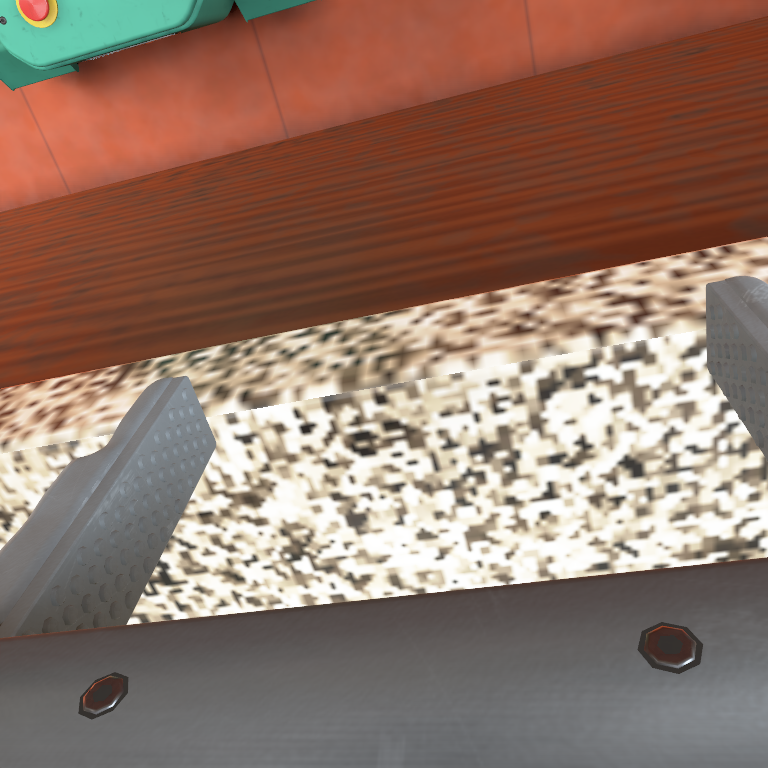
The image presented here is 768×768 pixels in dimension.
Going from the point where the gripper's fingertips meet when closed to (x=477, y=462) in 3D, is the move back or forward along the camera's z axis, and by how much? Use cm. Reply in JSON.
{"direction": "forward", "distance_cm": 5.4}

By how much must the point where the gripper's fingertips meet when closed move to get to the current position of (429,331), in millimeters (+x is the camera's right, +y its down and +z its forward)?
(2, -13, 61)

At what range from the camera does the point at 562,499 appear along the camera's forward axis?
210 millimetres

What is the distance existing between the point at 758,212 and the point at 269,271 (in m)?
0.314

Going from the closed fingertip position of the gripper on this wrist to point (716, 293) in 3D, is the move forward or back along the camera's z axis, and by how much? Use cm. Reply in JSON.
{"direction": "back", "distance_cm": 2.0}

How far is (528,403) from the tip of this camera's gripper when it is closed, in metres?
0.051

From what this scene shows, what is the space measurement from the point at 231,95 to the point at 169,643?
3.603ft

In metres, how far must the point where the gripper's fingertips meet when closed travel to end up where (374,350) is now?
0.061

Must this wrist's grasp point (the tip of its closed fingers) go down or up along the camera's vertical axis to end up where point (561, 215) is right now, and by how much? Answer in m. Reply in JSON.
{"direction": "up", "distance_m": 0.107}

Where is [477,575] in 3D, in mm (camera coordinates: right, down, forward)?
(31, 63, 229)

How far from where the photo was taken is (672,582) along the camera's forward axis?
6.1 cm

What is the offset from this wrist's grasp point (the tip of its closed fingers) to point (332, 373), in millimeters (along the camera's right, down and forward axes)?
(-27, 0, 53)

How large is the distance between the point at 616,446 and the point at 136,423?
131mm

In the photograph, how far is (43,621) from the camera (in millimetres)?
101

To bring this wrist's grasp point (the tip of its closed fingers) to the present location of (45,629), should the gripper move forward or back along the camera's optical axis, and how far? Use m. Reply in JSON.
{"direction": "back", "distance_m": 0.052}

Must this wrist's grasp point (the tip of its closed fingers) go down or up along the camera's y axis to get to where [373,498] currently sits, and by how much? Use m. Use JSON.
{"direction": "down", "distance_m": 0.038}

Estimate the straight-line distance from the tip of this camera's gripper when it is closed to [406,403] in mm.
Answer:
46

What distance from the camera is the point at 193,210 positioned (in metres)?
0.759

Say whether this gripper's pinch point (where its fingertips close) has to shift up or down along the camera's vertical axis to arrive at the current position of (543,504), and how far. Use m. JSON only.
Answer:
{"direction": "down", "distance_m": 0.040}

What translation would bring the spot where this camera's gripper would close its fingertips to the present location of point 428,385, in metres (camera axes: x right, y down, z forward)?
(0.001, 0.003, 0.042)
